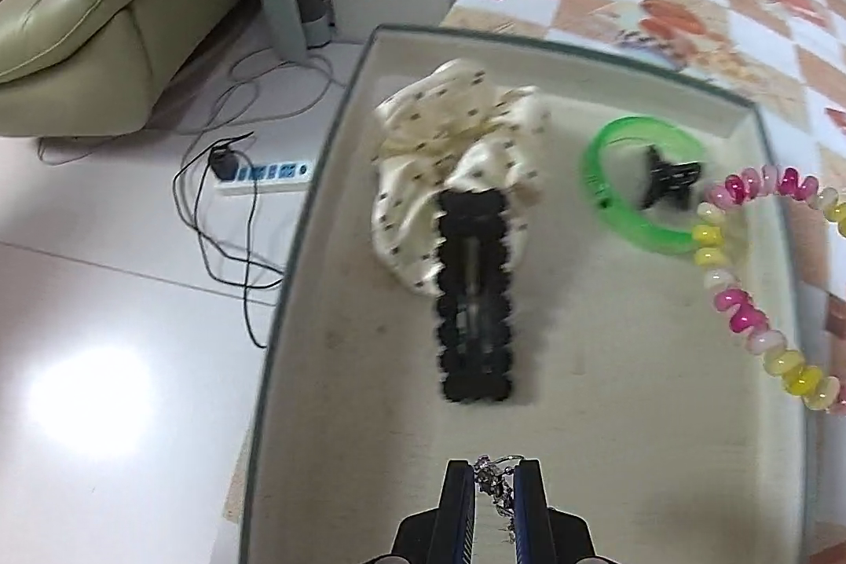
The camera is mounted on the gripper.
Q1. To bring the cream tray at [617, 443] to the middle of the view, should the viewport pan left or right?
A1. right

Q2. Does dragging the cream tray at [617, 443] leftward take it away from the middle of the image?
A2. no

